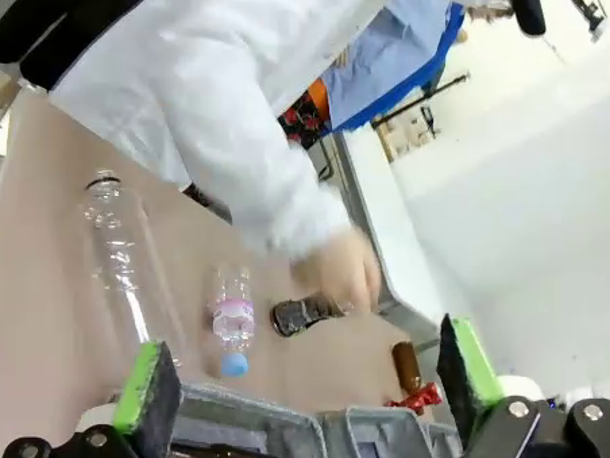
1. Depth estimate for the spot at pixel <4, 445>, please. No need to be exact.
31 cm
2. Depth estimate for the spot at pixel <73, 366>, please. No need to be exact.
42 cm
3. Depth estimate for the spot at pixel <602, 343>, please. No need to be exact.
298 cm
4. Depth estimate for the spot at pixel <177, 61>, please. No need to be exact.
48 cm
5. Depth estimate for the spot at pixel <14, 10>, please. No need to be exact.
119 cm
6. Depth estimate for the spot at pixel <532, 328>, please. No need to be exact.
333 cm
